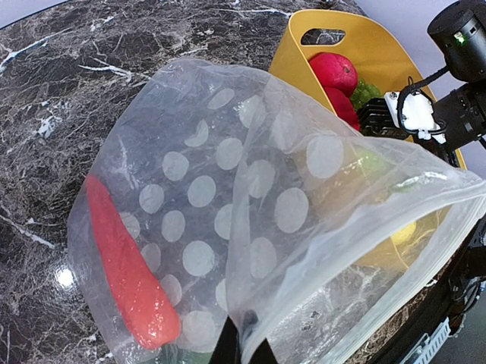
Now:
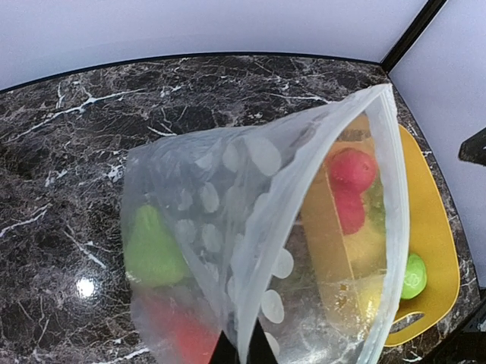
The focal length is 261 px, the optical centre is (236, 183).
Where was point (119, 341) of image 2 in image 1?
[94, 338]
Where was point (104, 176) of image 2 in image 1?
[34, 134]
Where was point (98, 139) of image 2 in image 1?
[23, 94]
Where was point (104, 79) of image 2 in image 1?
[24, 29]
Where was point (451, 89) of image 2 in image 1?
out of view
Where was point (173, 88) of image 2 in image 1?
[105, 19]
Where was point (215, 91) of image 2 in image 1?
[154, 14]
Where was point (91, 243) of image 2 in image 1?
[32, 220]
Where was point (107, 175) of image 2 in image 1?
[37, 132]
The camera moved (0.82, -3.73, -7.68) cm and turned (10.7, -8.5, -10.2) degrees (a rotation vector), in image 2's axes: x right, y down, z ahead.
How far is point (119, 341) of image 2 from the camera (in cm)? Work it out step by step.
Same point in image 1: (94, 338)
Lens distortion: too large to triangulate
Depth ≈ 27.4 cm
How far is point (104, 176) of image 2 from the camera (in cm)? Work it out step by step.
Same point in image 1: (34, 134)
Lens distortion: too large to triangulate
Depth ≈ 36.0 cm
